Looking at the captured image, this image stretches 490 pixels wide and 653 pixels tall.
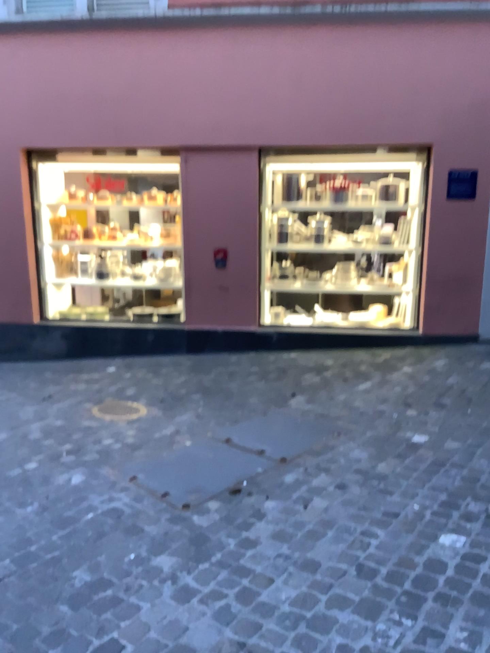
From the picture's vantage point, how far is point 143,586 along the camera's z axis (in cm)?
205

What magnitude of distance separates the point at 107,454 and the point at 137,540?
1111 millimetres

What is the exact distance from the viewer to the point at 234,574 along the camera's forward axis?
2.09m

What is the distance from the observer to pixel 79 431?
3863 millimetres

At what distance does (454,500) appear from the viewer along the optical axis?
8.37 ft

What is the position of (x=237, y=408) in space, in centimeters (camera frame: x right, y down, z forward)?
(-5, 68, 422)

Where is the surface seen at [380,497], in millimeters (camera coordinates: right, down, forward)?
(654, 855, 2627)

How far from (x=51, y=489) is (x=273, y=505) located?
1.21m

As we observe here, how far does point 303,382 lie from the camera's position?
4801 mm

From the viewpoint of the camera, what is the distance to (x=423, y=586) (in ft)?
6.32

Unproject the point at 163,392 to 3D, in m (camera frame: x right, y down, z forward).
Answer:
(-0.70, 0.64, 4.77)

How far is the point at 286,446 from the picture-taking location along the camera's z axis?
3385mm

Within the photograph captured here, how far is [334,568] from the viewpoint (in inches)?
81.8

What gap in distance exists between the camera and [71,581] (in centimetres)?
211

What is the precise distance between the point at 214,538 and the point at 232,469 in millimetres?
738

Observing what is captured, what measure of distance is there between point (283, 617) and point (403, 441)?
1736mm
